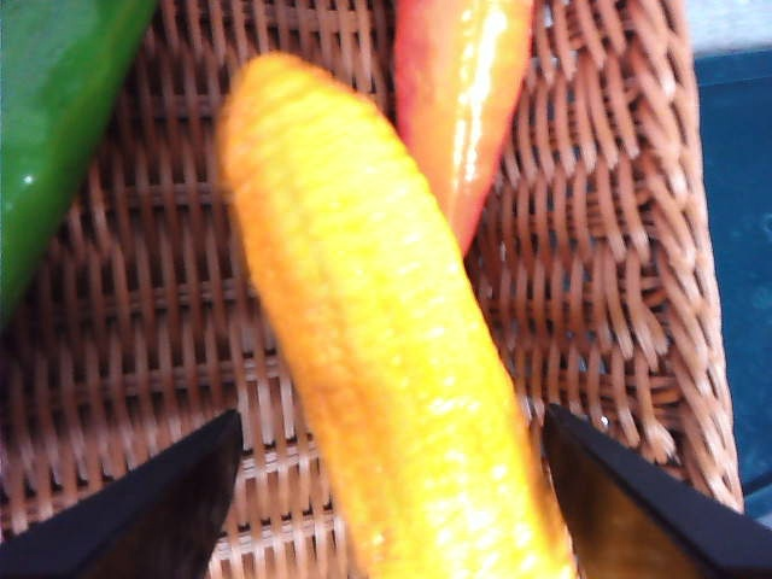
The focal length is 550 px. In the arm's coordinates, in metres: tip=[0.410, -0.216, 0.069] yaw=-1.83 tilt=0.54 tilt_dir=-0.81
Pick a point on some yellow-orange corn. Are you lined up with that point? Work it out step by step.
Yellow-orange corn: at (375, 363)
Spot straight below the gripper: (399, 421)
Gap right in the image ≈ -0.009 m
Gap up in the image ≈ 0.013 m
Image right, in the arm's axes = (cos(yaw), sin(yaw)) = (cos(-1.83), sin(-1.83)) = (-0.256, -0.967)
Image up, in the arm's axes = (-sin(yaw), cos(yaw)) = (0.967, -0.256)
Move = gap right * image right + gap up * image up = -0.009 * (-0.256, -0.967) + 0.013 * (0.967, -0.256) = (0.015, 0.005) m
New position = tip + move = (0.410, -0.216) + (0.015, 0.005) = (0.425, -0.211) m
Length of the move = sqrt(0.015^2 + 0.005^2) = 0.016 m
Lined up (within 0.02 m)? 0.016 < 0.02, so yes
